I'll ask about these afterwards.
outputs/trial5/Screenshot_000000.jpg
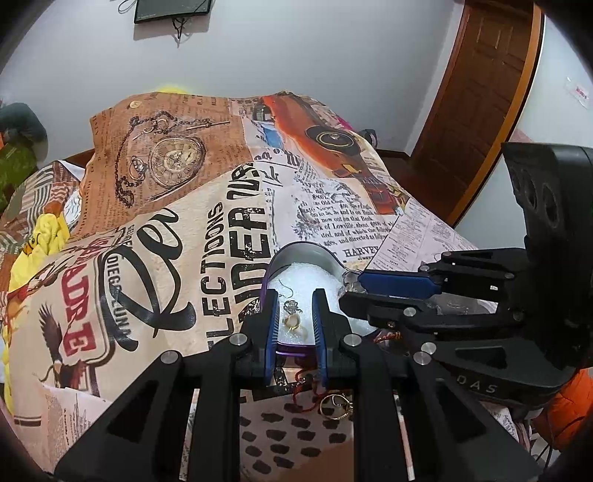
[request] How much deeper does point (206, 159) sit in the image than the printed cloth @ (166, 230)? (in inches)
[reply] Around 7.2 inches, I think.
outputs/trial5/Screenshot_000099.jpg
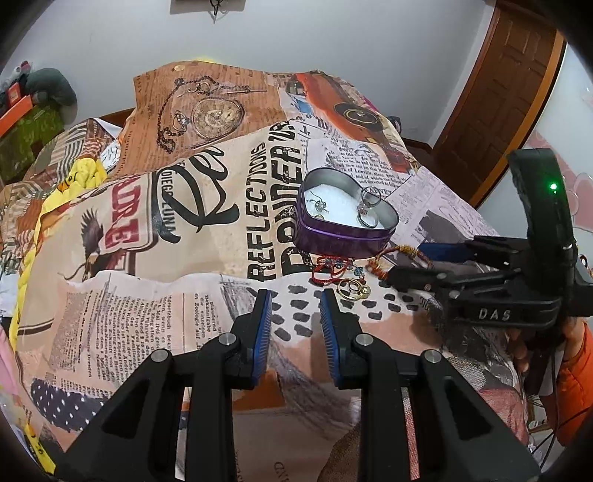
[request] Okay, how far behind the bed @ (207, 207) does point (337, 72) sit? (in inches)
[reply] The gap is 38.2 inches.
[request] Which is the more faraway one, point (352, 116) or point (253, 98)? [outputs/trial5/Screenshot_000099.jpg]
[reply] Point (352, 116), I'd say.
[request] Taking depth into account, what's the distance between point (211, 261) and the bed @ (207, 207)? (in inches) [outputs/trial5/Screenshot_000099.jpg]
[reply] Close to 3.1 inches.
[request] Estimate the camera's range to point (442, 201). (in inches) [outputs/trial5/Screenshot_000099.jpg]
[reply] Close to 11.7 inches.
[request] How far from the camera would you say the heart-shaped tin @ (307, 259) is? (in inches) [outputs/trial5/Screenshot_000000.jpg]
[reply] Estimated at 7.7 inches.
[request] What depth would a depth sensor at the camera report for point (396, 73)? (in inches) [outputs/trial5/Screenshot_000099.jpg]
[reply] 49.1 inches.
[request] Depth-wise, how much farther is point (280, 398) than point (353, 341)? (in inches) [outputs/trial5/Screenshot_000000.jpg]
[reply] Depth difference is 1.7 inches.
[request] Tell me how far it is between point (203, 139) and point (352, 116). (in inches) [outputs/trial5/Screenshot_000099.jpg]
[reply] Around 17.2 inches.
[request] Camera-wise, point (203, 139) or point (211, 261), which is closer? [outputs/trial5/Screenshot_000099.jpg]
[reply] Closer: point (211, 261)
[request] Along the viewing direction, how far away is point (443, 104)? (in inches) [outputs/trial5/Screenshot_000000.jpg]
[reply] I'd estimate 55.8 inches.
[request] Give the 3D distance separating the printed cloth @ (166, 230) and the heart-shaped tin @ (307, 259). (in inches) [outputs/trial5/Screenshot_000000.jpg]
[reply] I get 6.4 inches.
